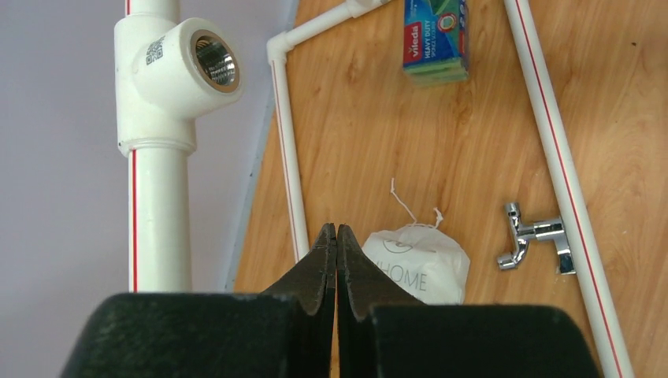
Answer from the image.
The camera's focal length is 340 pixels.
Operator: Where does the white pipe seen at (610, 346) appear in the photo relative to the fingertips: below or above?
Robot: below
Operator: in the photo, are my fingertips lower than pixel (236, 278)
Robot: no
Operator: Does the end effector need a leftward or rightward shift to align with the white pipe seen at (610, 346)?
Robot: right
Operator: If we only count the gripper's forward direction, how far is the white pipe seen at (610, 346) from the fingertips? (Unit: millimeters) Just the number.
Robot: 17
